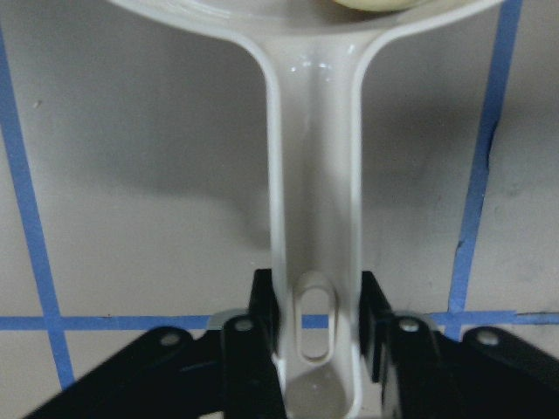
Which is the closer of the two, the surface at 3,187 or the beige dustpan at pixel 314,174? Reply in plain English.
From the camera's viewpoint, the closer of the surface at 3,187 and the beige dustpan at pixel 314,174 is the beige dustpan at pixel 314,174.
Please determine how far apart the surface at 486,319 and the beige dustpan at pixel 314,174 are. Reply in plain English.
The 3D distance between the surface at 486,319 and the beige dustpan at pixel 314,174 comes to 159 millimetres.
How far back from the lens is the surface at 369,207? Reply in plain English.
Measured from the camera, the surface at 369,207 is 217 millimetres away.
Determine the distance from the surface at 263,331 to the surface at 369,207. Reply in plain English.
As the crow flies, the surface at 263,331 to the surface at 369,207 is 127 millimetres.
From the camera, how far is the surface at 439,175? Reply in plain English.
The photo places the surface at 439,175 at a depth of 213 millimetres.
Find the distance between the surface at 439,175 and the surface at 145,353. Reply in plain English.
Straight-line distance, the surface at 439,175 to the surface at 145,353: 172 millimetres.
Work out how far the surface at 3,187 is from the surface at 24,99. Reply in plain English.
Measured in 3D, the distance from the surface at 3,187 to the surface at 24,99 is 47 millimetres.
